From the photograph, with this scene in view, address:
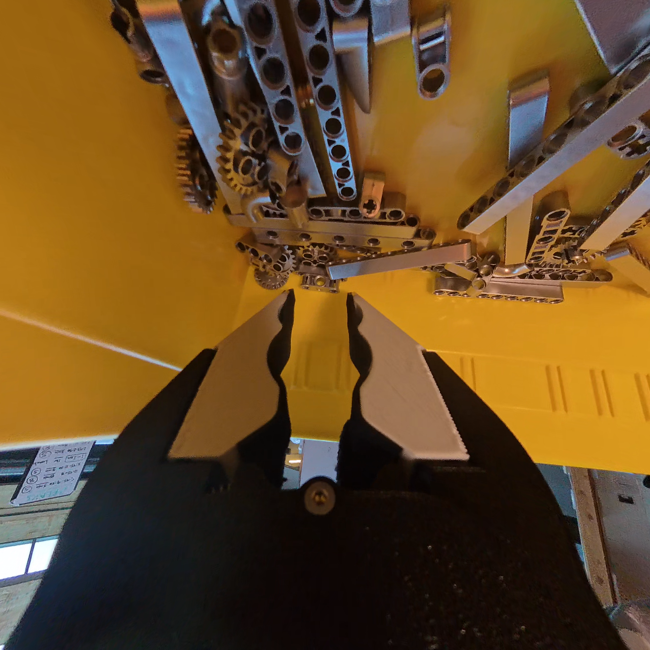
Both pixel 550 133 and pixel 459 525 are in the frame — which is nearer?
pixel 459 525

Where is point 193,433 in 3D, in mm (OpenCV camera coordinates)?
(-33, 27, 68)

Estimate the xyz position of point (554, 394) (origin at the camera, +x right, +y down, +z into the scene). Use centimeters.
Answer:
(12.3, 3.7, 14.6)

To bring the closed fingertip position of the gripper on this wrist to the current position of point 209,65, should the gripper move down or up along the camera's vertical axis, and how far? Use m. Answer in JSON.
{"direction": "up", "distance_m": 0.050}

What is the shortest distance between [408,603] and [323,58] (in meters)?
0.111

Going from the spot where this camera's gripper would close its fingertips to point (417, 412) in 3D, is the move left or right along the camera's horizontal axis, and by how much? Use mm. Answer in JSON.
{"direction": "right", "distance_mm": 25}

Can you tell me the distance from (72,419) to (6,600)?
5.384 meters

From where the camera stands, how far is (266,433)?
0.068 metres

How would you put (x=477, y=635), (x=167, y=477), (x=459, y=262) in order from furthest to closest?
(x=459, y=262)
(x=167, y=477)
(x=477, y=635)

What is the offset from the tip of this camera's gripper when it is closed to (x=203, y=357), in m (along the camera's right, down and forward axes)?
(-0.041, 0.025, -0.061)

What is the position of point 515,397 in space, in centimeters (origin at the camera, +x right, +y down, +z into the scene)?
(10.2, 3.9, 14.7)

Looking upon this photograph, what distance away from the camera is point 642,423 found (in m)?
0.141

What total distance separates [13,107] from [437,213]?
124mm

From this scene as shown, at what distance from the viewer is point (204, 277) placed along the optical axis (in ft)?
0.384

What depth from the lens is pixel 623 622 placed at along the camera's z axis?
32.9cm

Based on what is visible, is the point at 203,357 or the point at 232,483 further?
the point at 203,357

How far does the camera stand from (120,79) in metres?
0.064

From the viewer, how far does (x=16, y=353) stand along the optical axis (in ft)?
0.176

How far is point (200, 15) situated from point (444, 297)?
0.491 feet

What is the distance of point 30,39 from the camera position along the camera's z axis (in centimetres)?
4.7

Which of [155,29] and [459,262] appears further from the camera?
[459,262]

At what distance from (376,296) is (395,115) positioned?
0.093m

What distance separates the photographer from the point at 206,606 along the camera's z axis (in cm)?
4.0

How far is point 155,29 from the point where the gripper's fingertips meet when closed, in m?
0.113

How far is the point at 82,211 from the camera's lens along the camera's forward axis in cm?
6.1

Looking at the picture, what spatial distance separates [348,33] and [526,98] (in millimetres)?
46

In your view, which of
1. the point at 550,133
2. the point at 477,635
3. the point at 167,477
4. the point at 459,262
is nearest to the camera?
the point at 477,635
